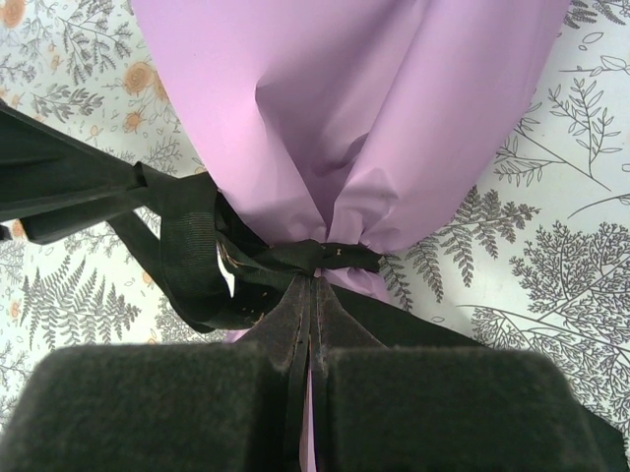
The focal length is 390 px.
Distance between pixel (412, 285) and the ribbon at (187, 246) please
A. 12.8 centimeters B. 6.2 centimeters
A
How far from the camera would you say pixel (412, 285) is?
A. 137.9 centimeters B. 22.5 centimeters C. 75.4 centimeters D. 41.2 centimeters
B
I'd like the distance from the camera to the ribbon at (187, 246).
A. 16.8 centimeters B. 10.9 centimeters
A
